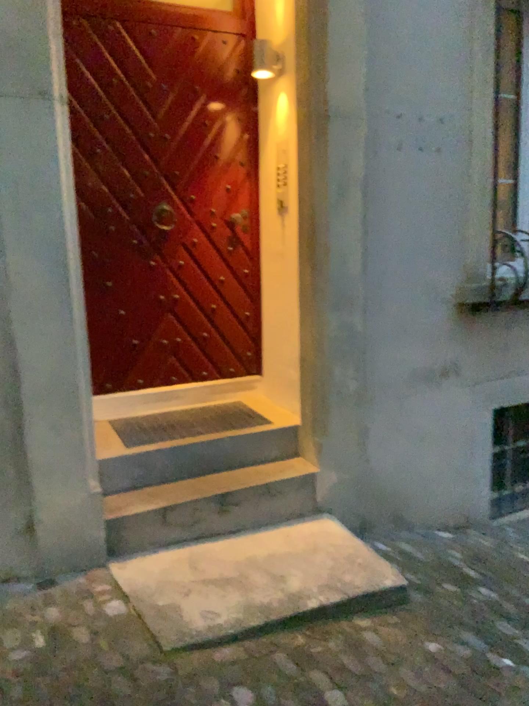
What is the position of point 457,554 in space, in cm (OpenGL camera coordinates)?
(102, -109, -309)

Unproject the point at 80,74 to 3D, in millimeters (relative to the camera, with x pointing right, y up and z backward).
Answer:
(-964, 1422, -3105)

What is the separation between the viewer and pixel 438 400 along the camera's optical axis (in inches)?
130

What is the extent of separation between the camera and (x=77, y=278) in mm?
2357

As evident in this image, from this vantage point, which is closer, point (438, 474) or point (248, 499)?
point (248, 499)

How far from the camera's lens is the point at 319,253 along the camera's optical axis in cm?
287

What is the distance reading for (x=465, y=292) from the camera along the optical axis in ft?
10.7

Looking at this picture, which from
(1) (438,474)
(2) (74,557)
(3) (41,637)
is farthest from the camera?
(1) (438,474)

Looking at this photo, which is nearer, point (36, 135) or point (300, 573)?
point (36, 135)

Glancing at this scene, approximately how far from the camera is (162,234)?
11.1 feet

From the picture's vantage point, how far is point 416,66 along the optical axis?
9.69ft

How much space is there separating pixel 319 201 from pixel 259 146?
773mm

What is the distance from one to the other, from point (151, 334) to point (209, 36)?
5.63 ft

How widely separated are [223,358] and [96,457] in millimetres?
1059

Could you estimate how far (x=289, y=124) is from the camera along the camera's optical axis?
3.02 metres

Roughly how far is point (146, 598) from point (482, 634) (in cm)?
132

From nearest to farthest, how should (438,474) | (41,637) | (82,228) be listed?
(41,637)
(82,228)
(438,474)

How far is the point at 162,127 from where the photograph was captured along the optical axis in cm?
330

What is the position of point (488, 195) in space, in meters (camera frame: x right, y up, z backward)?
(1.22, 0.81, -3.22)

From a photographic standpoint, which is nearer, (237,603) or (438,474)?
(237,603)

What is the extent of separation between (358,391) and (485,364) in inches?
35.3

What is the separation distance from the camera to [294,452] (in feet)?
10.1

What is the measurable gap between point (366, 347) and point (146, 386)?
4.34 feet
